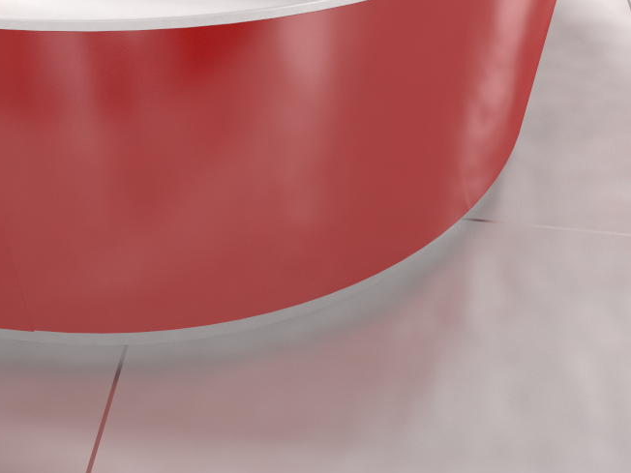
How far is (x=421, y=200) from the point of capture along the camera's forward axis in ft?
6.65

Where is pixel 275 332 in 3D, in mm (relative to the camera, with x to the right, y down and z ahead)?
(-97, 233, 2081)

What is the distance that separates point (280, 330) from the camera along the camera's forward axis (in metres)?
2.09

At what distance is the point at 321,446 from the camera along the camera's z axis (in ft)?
6.10

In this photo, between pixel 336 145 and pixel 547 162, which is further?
pixel 547 162

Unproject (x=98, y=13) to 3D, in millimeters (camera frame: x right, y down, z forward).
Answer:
(-346, -356, 1406)

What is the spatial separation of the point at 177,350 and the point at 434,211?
27.7 inches

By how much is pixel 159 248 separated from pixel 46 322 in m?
0.35

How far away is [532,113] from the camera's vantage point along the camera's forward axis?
2.77 metres

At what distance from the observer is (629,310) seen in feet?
7.18

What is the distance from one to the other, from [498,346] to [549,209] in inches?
21.7

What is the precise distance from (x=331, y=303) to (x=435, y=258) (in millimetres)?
330

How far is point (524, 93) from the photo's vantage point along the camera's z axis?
225cm

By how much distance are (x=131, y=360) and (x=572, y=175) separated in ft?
4.61

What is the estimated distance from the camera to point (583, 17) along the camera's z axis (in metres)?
3.21

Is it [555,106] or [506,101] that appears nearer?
[506,101]

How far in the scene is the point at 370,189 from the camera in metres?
1.87

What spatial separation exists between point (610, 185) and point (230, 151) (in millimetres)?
1376

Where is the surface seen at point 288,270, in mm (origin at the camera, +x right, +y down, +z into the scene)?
(-59, 76, 1924)

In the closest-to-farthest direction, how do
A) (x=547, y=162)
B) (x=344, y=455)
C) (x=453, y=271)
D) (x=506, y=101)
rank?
1. (x=344, y=455)
2. (x=506, y=101)
3. (x=453, y=271)
4. (x=547, y=162)

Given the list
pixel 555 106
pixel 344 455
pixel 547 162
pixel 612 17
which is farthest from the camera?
pixel 612 17

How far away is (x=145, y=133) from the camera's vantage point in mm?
1558
